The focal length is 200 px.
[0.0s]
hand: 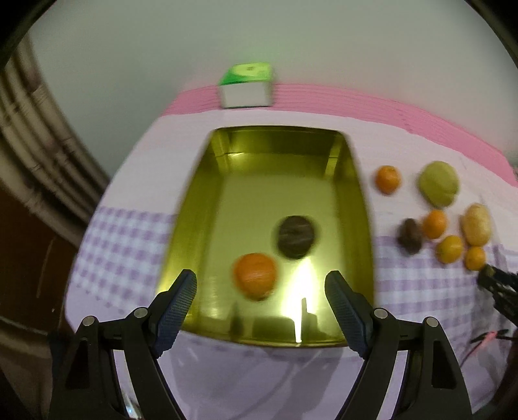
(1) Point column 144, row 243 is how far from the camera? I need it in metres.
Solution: The range from the camera to point column 144, row 243 is 0.216 meters.
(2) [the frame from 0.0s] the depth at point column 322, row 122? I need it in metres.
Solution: The depth of point column 322, row 122 is 0.309 meters.
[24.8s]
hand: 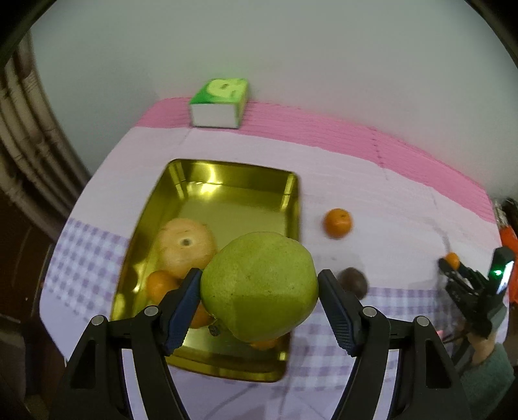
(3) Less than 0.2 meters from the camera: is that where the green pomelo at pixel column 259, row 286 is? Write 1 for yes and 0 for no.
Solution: 1
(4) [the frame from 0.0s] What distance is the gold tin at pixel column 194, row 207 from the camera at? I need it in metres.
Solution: The gold tin at pixel column 194, row 207 is at a depth of 0.204 meters.
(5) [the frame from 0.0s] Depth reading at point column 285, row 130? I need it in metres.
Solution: Point column 285, row 130 lies at roughly 0.234 meters from the camera.
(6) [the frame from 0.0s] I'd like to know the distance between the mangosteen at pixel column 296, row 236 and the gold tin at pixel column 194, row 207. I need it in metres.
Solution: The distance from the mangosteen at pixel column 296, row 236 to the gold tin at pixel column 194, row 207 is 0.110 meters.
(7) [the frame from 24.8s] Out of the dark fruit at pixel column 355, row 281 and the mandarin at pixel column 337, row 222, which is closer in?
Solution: Of the dark fruit at pixel column 355, row 281 and the mandarin at pixel column 337, row 222, nearest the camera position is the dark fruit.
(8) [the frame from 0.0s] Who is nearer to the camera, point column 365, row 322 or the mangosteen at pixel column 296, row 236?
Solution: Between the mangosteen at pixel column 296, row 236 and point column 365, row 322, the nearer to the camera turns out to be point column 365, row 322.
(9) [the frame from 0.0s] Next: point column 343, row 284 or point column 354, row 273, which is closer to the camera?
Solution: Of point column 343, row 284 and point column 354, row 273, the camera is closer to point column 343, row 284.
